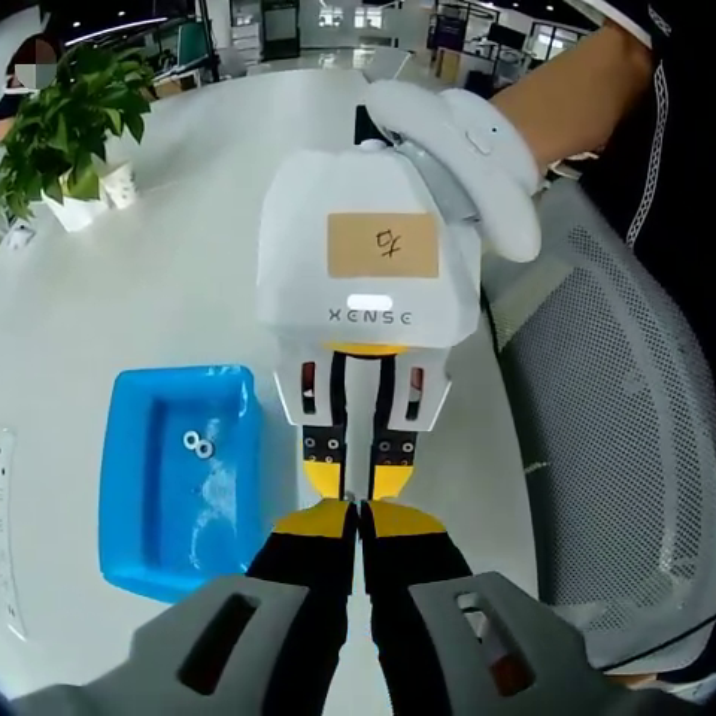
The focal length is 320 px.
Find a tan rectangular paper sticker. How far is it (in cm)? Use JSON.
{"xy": [369, 245], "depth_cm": 6.7}
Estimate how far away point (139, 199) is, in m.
0.41
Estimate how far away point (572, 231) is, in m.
0.23
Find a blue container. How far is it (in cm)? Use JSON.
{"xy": [179, 513], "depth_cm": 19.9}
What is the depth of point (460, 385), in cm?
26.5
